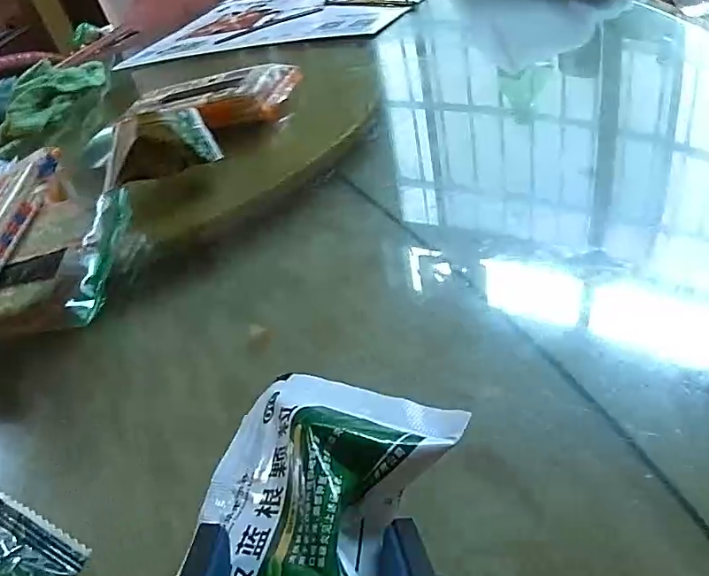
Q: In terms of distance from the camera, does the point at (378,295) exceed the point at (165,98)? Answer in JSON.
A: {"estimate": false}
Q: Tell me the distance between the point at (82,278) and the white-green sachet at (327,511). [mm] A rough figure will do. Answer in JSON.
A: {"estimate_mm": 161}
